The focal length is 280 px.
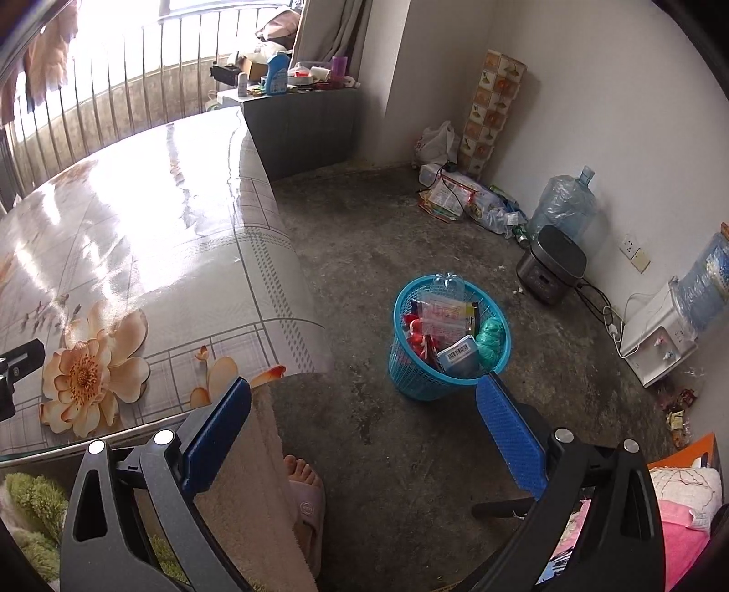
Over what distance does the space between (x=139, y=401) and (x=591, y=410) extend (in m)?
1.138

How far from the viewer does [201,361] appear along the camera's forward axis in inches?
5.75

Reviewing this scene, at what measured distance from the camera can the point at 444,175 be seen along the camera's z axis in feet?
3.987

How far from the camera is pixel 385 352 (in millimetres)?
732

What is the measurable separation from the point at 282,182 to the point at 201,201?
1.043m

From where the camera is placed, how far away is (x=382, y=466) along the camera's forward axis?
551 millimetres

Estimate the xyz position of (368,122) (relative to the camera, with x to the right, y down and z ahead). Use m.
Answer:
(0.035, -0.915, 1.236)

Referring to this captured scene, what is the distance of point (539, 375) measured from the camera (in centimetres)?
74.3

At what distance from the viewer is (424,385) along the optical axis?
0.548m

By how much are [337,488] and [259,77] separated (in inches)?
74.48

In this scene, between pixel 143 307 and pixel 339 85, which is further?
pixel 339 85

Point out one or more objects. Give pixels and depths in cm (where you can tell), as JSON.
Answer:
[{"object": "blue basket", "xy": [419, 377]}, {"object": "dark rice cooker", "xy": [551, 265], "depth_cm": 81.7}, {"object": "large water jug", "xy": [565, 204]}, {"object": "rough concrete floor", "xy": [364, 237], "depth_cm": 100.1}]

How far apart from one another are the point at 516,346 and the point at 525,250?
1.893 feet

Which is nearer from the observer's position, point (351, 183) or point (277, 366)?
point (277, 366)

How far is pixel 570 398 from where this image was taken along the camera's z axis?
0.702 metres

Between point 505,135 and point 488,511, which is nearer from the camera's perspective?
point 488,511

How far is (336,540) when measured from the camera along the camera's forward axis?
43.1 cm

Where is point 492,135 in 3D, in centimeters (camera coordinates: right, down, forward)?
(70.2, -88.0, 119.2)
